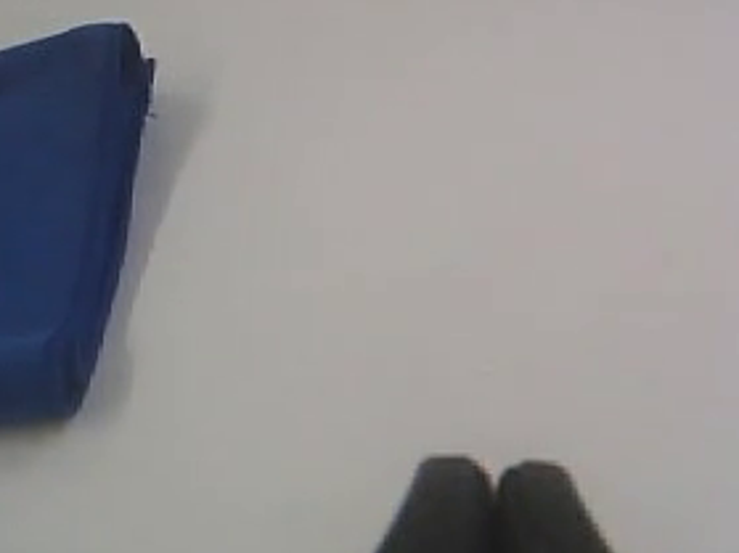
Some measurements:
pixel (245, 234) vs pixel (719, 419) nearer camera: Pixel (719, 419)
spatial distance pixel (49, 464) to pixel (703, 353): 17.8 centimetres
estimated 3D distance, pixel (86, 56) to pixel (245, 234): 9.4 centimetres
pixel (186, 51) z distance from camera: 52.0 centimetres
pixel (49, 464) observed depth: 35.4 centimetres
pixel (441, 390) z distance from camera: 35.9 centimetres
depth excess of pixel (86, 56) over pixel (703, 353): 10.2 centimetres
